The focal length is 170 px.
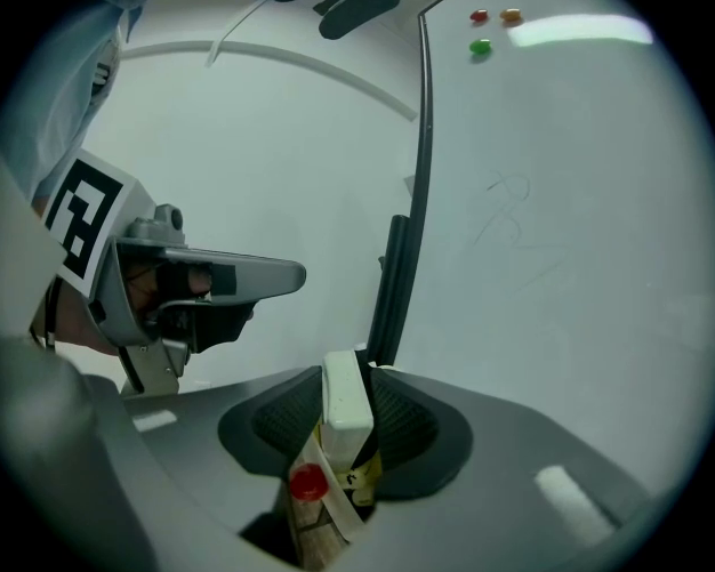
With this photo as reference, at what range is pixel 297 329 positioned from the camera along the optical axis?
0.752 metres

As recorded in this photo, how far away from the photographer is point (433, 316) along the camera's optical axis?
0.483 ft

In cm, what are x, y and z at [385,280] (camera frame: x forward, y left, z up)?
(18.6, -3.0, 0.6)

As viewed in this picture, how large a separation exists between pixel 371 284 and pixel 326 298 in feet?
0.832

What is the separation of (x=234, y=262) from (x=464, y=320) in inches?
6.66

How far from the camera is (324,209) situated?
28.36 inches

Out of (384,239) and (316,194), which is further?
(384,239)

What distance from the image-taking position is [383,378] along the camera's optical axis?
93 mm

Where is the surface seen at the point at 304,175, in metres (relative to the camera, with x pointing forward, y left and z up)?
(0.651, 0.228, 0.480)

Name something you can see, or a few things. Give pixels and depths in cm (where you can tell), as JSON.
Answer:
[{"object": "eraser", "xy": [345, 403], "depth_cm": 9.3}, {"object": "red cap", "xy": [308, 483]}]

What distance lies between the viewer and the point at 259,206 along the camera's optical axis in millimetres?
598

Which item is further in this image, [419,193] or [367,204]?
[367,204]

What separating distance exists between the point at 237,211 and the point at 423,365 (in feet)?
2.523

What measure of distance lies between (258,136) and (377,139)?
59.8 cm

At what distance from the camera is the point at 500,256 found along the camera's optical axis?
10.2 centimetres

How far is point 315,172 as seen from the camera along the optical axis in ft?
2.199

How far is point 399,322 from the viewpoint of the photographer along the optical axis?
0.178 meters

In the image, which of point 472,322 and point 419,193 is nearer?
point 472,322
